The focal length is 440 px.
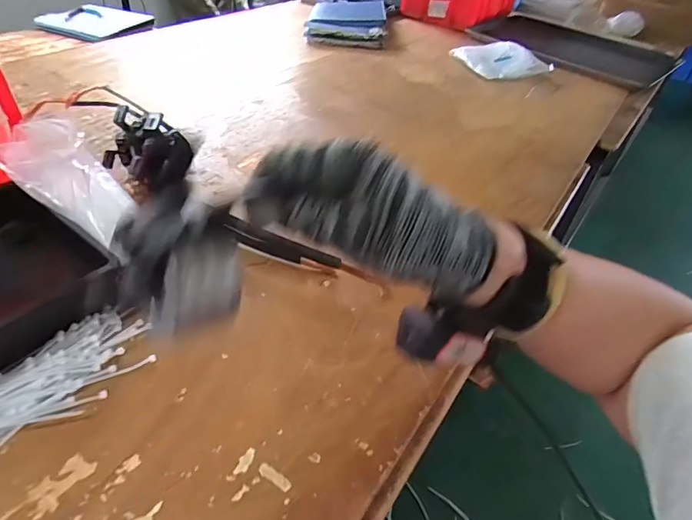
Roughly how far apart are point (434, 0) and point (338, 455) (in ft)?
4.889

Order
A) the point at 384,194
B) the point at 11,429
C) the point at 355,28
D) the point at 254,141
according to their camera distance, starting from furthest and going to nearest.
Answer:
the point at 355,28, the point at 254,141, the point at 11,429, the point at 384,194

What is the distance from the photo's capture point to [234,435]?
1.351 ft

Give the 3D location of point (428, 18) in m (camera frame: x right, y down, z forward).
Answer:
(0.279, -0.817, 1.479)

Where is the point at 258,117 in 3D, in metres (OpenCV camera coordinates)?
(-0.178, -0.291, 0.894)

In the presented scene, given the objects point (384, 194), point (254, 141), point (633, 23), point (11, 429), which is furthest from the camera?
point (633, 23)

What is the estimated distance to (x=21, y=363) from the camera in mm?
434

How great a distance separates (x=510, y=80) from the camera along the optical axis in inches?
44.48

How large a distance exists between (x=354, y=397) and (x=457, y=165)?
0.501 meters

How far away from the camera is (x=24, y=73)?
37.13 inches

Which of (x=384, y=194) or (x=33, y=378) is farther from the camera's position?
(x=33, y=378)

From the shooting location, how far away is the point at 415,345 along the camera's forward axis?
27.5cm

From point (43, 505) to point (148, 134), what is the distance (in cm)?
51.7

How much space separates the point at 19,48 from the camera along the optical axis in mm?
1243

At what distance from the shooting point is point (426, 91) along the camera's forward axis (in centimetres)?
101.5

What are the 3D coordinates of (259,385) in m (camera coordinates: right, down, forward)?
(-0.089, 0.129, 0.449)

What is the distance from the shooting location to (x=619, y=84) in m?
1.094

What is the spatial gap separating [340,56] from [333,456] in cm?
109.3

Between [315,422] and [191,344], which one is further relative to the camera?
[191,344]

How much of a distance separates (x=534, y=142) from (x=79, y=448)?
880mm

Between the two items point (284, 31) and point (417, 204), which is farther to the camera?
point (284, 31)

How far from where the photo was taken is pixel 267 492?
1.240 feet

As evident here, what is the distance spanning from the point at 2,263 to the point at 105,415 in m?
0.271
